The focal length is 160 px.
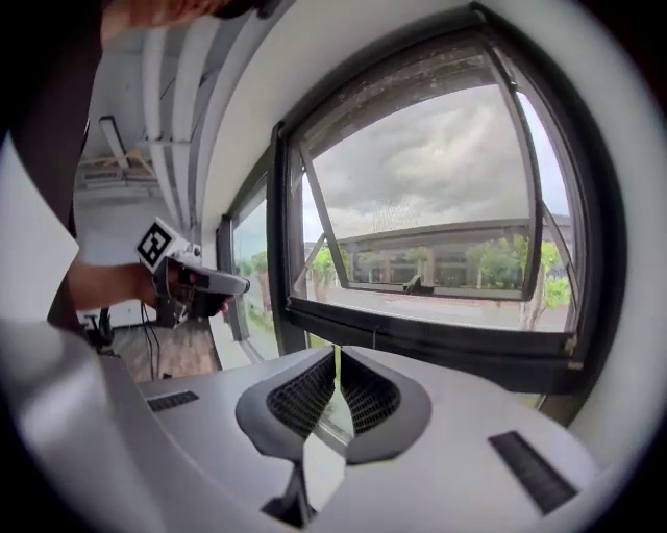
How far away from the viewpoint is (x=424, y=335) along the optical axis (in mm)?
281

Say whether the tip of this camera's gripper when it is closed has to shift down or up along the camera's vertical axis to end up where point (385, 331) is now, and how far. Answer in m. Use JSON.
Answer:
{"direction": "down", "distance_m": 0.090}

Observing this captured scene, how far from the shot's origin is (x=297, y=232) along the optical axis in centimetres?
62.2

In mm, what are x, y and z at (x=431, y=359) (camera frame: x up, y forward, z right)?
(-182, 263, 194)

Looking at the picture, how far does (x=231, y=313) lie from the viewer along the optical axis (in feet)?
6.003

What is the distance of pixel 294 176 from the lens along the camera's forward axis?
0.598 metres

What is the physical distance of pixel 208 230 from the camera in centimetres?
227.7

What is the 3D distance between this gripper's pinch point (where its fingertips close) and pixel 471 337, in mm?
290

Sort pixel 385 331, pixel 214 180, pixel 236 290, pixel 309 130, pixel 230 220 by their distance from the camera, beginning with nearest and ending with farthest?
pixel 236 290 < pixel 385 331 < pixel 309 130 < pixel 214 180 < pixel 230 220

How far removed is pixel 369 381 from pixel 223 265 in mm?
2341

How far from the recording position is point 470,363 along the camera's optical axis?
0.209 meters

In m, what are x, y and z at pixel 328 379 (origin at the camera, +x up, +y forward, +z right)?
(-0.072, 0.091, -0.005)

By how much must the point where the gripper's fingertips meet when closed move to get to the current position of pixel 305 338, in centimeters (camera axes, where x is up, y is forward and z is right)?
(-26.1, 56.7, -12.9)

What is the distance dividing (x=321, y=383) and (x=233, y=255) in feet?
6.954

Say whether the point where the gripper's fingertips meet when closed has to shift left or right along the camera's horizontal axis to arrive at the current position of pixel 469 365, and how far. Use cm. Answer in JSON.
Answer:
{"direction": "right", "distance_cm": 25.5}

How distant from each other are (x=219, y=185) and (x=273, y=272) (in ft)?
3.638

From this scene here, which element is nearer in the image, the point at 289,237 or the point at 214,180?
the point at 289,237

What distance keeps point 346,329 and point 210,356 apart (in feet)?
7.045

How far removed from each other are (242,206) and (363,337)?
1623mm

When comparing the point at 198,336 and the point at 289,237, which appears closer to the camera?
the point at 289,237

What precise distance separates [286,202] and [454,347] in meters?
0.696

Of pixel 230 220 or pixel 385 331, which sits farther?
pixel 230 220

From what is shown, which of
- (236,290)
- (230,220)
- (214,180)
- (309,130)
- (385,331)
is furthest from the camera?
(230,220)

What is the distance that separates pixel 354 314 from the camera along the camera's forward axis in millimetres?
404

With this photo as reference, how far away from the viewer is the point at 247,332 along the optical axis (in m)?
1.791

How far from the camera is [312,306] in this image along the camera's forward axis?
529 mm

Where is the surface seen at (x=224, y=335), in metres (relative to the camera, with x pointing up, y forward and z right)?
(-0.998, 1.984, -1.682)
